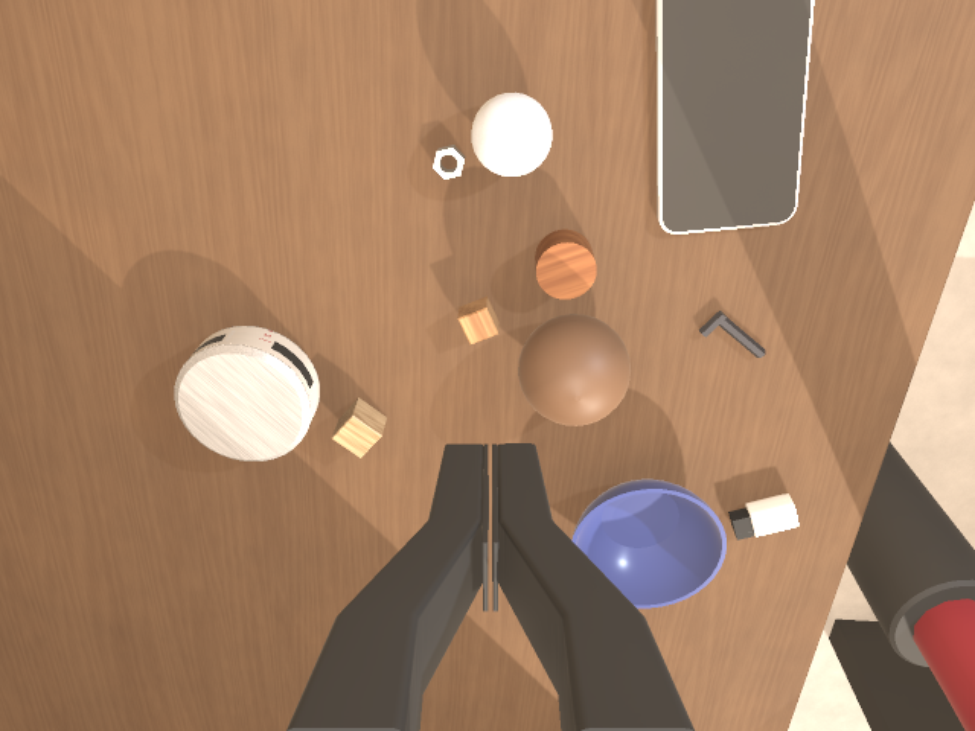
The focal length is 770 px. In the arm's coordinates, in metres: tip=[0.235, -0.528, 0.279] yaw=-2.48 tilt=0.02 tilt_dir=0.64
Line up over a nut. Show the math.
Nut: at (445, 171)
Where the gripper would land: (502, 169)
Gap right in the picture ≈ -0.033 m
Gap up in the picture ≈ 0.000 m
Picture right, in the arm's axes = (cos(yaw), sin(yaw)) = (cos(-2.48), sin(-2.48)) = (-0.789, -0.614)
Picture up, in the arm's axes = (-sin(yaw), cos(yaw)) = (0.614, -0.789)
Move = gap right × picture right + gap up × picture up = -0.033 × (-0.789, -0.614) + 0.000 × (0.614, -0.789) = (0.026, 0.020) m
Goal = tip + move = (0.235, -0.528) + (0.026, 0.020) = (0.261, -0.508) m
Length of the move = √(0.026² + 0.020²) = 0.033 m
Lined up before the move (within 0.02 m)? 0.033 ≥ 0.02, so no
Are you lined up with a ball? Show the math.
Ball: at (511, 134)
Where the gripper would land: (502, 169)
Gap right in the picture ≈ 0.004 m
Gap up in the picture ≈ 0.028 m
Picture right, in the arm's axes = (cos(yaw), sin(yaw)) = (cos(-2.48), sin(-2.48)) = (-0.789, -0.614)
Picture up, in the arm's axes = (-sin(yaw), cos(yaw)) = (0.614, -0.789)
Move = gap right × picture right + gap up × picture up = 0.004 × (-0.789, -0.614) + 0.028 × (0.614, -0.789) = (0.014, -0.025) m
Goal = tip + move = (0.235, -0.528) + (0.014, -0.025) = (0.249, -0.553) m
Length of the move = √(0.014² + (-0.025)²) = 0.029 m
Lined up (within 0.02 m)? 0.029 ≥ 0.02, so no
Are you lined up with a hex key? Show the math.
Hex key: at (733, 331)
Where the gripper would land: (502, 169)
Gap right in the picture ≈ 0.142 m
Gap up in the picture ≈ -0.097 m
Picture right, in the arm's axes = (cos(yaw), sin(yaw)) = (cos(-2.48), sin(-2.48)) = (-0.789, -0.614)
Picture up, in the arm's axes = (-sin(yaw), cos(yaw)) = (0.614, -0.789)
Move = gap right × picture right + gap up × picture up = 0.142 × (-0.789, -0.614) + (-0.097) × (0.614, -0.789) = (-0.172, -0.011) m
Goal = tip + move = (0.235, -0.528) + (-0.172, -0.011) = (0.063, -0.539) m
Length of the move = √((-0.172)² + (-0.011)²) = 0.172 m
Lined up (within 0.02 m)? 0.172 ≥ 0.02, so no
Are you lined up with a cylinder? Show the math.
Cylinder: at (565, 264)
Where the gripper would land: (502, 169)
Gap right in the picture ≈ 0.037 m
Gap up in the picture ≈ -0.047 m
Picture right, in the arm's axes = (cos(yaw), sin(yaw)) = (cos(-2.48), sin(-2.48)) = (-0.789, -0.614)
Picture up, in the arm's axes = (-sin(yaw), cos(yaw)) = (0.614, -0.789)
Move = gap right × picture right + gap up × picture up = 0.037 × (-0.789, -0.614) + (-0.047) × (0.614, -0.789) = (-0.058, 0.014) m
Goal = tip + move = (0.235, -0.528) + (-0.058, 0.014) = (0.177, -0.514) m
Length of the move = √((-0.058)² + 0.014²) = 0.060 m
Lined up (within 0.02 m)? 0.060 ≥ 0.02, so no
